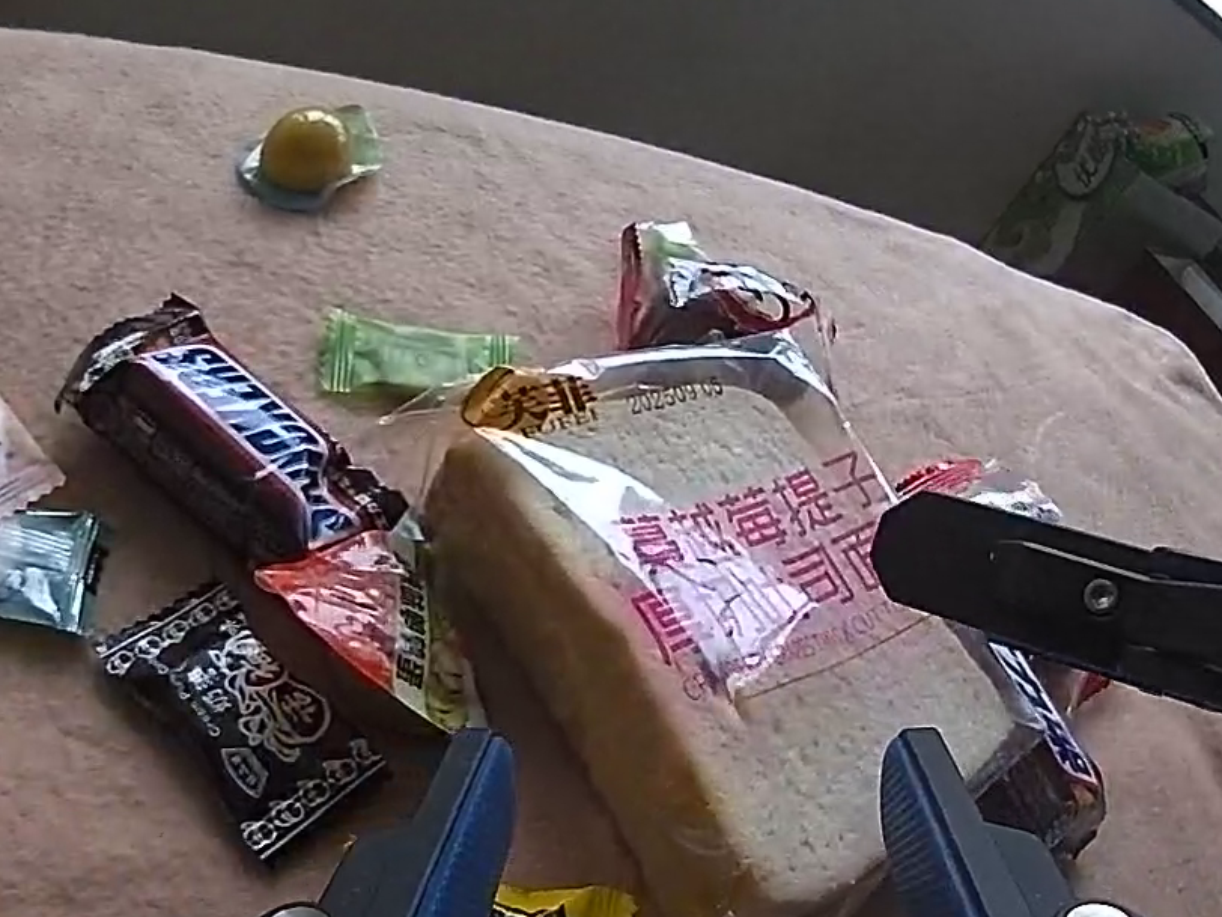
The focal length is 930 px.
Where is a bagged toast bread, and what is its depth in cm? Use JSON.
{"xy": [661, 499], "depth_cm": 16.5}
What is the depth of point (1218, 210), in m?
1.022
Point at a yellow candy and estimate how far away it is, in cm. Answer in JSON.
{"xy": [303, 152], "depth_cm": 22.0}
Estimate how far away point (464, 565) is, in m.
0.162
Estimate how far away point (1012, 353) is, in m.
0.362
